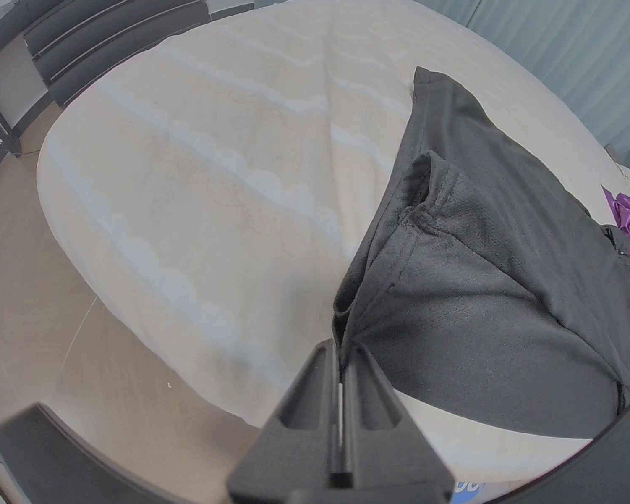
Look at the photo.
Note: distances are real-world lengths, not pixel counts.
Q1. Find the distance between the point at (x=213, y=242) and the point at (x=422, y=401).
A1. approximately 5.8 inches

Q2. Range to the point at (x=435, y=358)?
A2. approximately 4.2 inches

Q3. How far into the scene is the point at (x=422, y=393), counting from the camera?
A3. approximately 4.2 inches

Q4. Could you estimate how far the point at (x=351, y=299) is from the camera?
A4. approximately 4.2 inches

